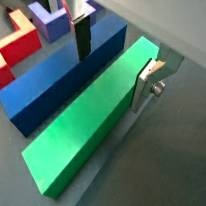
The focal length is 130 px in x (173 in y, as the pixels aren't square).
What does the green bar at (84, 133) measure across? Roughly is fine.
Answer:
Approx. 5 centimetres.
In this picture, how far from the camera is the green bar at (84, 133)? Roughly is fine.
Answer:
Approx. 13 centimetres.
